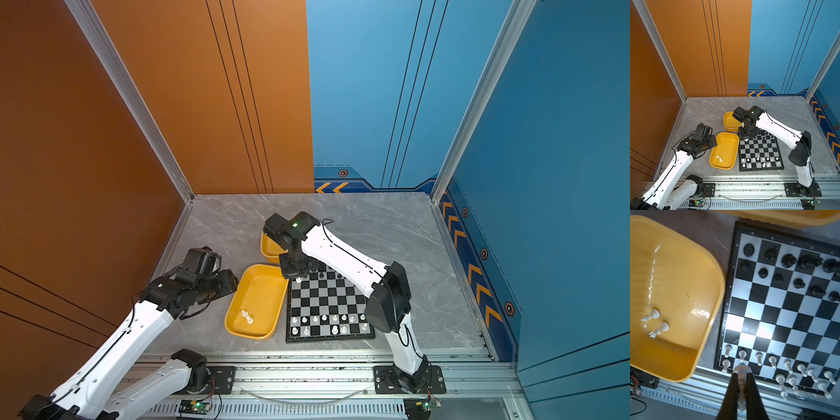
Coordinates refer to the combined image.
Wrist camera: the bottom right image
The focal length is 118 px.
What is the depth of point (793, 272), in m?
0.198
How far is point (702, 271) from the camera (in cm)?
22.1
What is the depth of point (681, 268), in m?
0.222
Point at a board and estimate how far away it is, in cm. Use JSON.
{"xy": [798, 322], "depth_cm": 22.6}
